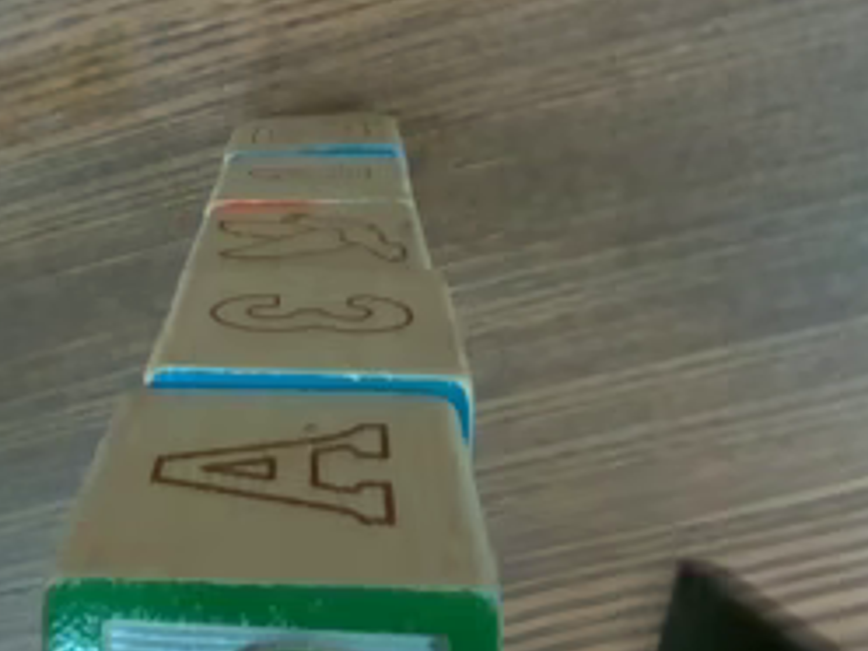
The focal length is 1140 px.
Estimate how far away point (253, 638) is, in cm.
7.2
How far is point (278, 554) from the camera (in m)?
0.07
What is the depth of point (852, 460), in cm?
22.8
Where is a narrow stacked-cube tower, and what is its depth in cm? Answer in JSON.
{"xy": [274, 572], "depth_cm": 7.3}
